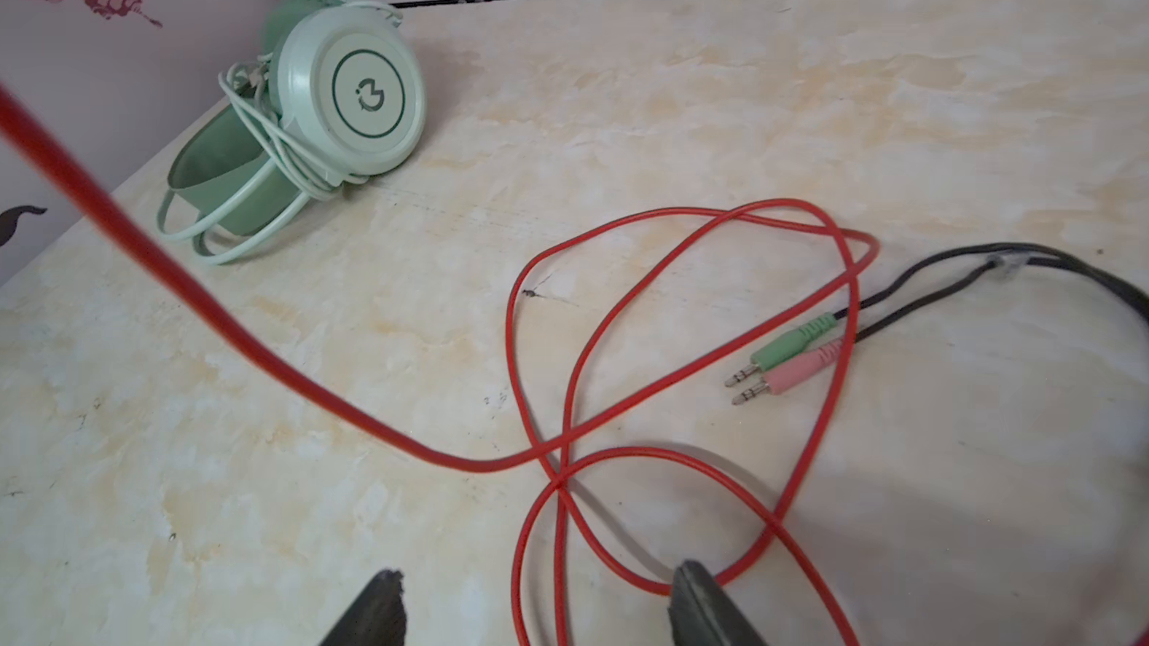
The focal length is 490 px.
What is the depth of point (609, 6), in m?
0.408
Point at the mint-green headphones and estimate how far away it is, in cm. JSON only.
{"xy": [320, 121], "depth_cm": 30.8}
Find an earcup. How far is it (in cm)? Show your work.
Position in the image: (344, 70)
Opposite edges: (312, 145), (395, 28)
Apparent span = sqrt((395 - 312)**2 + (145 - 28)**2) = 143 px
True span ~ 9.3 cm
Distance from the camera = focal length * true span / apparent span = 490 * 9.3 / 143 = 31.9 cm
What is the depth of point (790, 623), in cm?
14.7
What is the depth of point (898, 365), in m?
0.179
